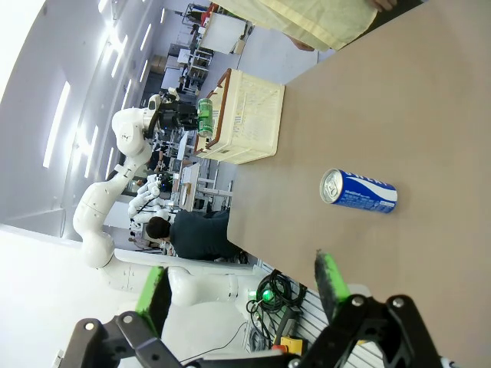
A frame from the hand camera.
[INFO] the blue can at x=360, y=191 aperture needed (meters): 0.050
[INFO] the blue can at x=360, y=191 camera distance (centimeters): 38.8
